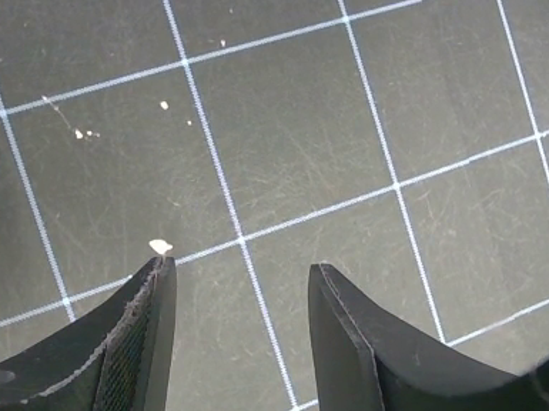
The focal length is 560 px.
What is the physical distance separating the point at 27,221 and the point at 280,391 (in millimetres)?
176

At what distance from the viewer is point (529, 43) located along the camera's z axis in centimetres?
37.9

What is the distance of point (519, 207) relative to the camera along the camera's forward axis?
37.7 cm

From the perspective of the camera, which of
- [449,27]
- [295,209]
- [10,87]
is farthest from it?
[449,27]

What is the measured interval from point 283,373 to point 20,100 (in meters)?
0.216

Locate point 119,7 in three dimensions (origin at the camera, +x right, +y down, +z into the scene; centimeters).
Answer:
(-8.8, -11.2, 31.3)

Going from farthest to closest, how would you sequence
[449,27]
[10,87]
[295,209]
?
[449,27] → [295,209] → [10,87]

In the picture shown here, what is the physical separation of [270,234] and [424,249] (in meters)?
0.101

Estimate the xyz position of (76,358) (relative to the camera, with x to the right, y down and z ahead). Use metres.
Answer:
(-0.029, 0.022, 0.081)

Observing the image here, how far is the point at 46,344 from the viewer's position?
0.088m

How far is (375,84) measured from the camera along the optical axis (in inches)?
13.84

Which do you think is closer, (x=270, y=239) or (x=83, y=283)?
(x=83, y=283)

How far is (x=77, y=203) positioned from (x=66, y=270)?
38 millimetres

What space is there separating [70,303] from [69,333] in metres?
0.230

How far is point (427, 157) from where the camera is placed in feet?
1.182

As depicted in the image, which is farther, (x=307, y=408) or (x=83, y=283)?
(x=307, y=408)

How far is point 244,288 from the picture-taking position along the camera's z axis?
0.331m

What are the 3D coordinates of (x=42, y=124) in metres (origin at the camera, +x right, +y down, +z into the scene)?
(-0.128, -0.044, 0.302)

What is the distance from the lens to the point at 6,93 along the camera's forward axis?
298 mm

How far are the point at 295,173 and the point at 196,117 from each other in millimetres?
68

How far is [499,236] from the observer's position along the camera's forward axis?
373mm

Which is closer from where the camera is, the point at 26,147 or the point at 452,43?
the point at 26,147

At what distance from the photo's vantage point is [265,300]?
334 millimetres
